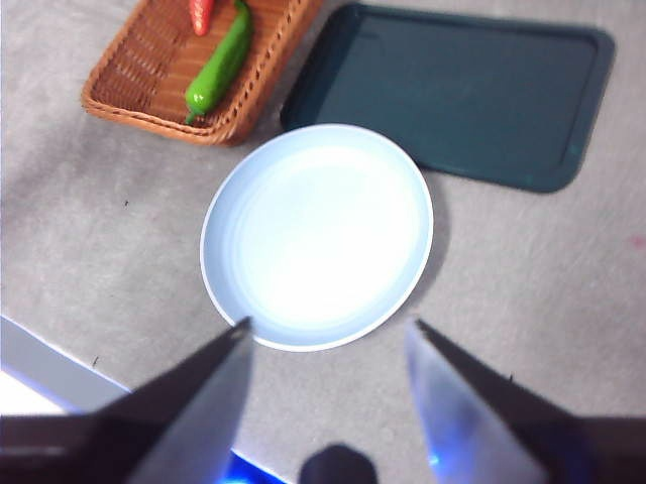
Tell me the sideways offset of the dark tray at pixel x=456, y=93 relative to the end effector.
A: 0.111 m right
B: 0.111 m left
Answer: A: 0.111 m right
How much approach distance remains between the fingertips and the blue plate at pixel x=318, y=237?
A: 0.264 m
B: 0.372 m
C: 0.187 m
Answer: A: 0.264 m
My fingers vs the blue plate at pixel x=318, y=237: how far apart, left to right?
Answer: 0.011 m left
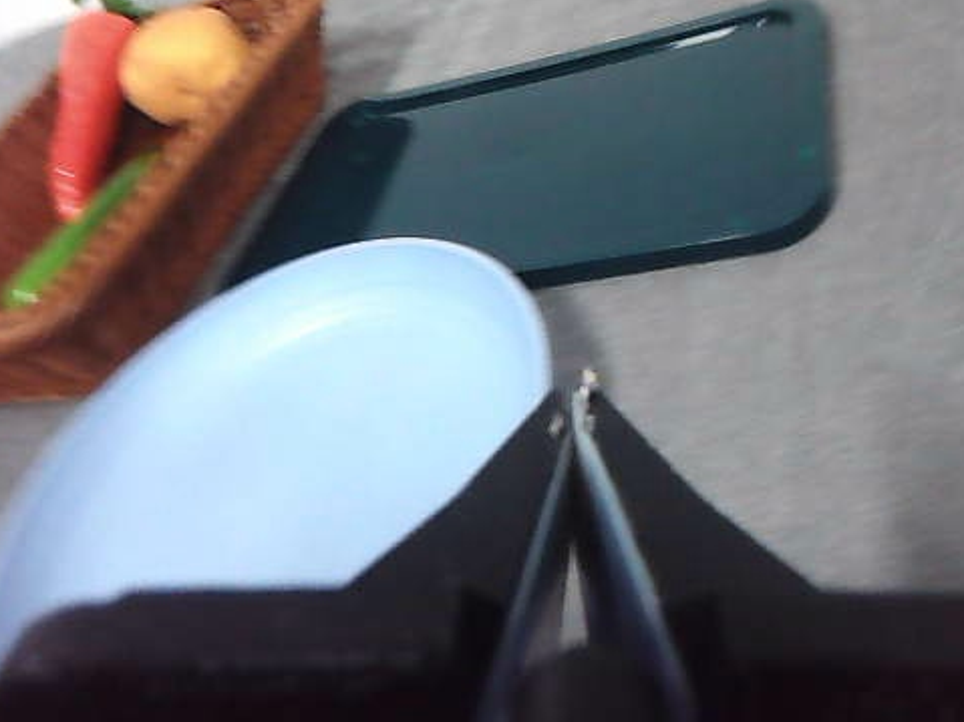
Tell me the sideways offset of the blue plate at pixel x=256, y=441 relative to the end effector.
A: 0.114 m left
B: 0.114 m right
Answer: A: 0.114 m left
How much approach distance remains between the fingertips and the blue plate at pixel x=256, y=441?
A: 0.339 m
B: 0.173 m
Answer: B: 0.173 m
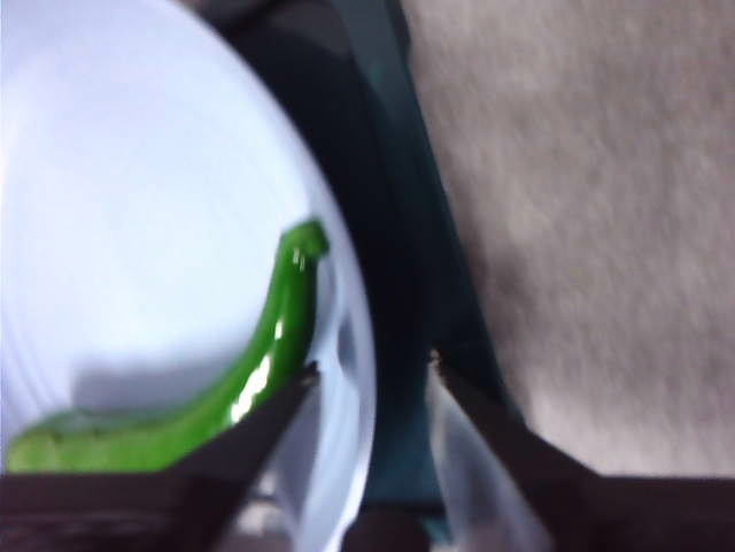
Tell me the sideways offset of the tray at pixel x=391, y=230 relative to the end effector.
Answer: 0.003 m right
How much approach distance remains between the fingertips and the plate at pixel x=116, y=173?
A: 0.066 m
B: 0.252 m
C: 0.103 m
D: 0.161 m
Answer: A: 0.066 m
